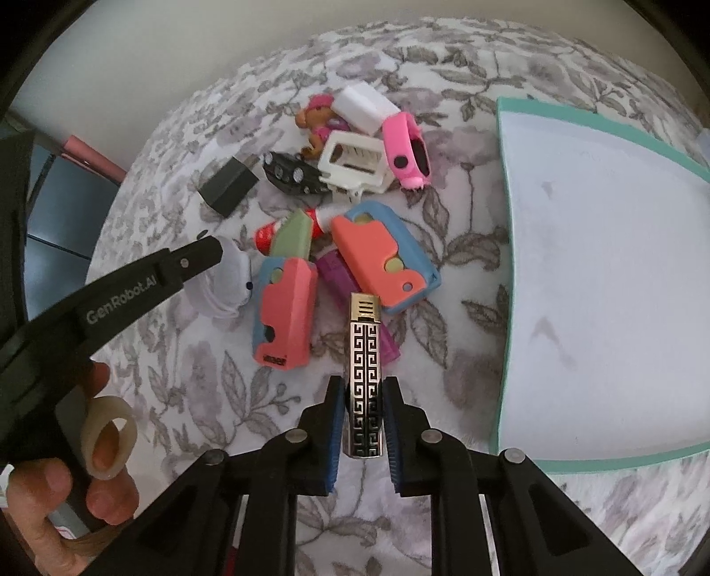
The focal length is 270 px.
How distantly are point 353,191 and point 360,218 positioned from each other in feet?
0.078

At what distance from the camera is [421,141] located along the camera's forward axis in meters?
0.168

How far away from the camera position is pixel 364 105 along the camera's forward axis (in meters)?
0.157

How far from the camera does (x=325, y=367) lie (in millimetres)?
170

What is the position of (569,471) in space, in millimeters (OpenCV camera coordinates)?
(112, 85, 95)

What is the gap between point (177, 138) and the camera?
372mm

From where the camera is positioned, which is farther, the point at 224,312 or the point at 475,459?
the point at 224,312

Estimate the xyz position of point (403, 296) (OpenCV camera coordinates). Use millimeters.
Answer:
(23, -8, 140)

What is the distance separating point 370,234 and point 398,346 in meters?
0.067

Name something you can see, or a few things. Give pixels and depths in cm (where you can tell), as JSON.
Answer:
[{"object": "teal-rimmed white tray", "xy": [606, 295]}, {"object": "purple lighter", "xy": [337, 275], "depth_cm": 16.9}, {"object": "white band", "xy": [226, 284]}]

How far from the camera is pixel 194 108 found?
38.9 centimetres

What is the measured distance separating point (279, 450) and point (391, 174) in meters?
0.171

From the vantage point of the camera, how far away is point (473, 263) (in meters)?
0.150

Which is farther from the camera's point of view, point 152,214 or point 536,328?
point 152,214

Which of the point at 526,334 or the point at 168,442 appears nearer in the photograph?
the point at 526,334

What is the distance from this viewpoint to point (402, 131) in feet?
0.426

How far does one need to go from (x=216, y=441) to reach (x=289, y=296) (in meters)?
0.144

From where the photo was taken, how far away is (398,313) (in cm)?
16.0
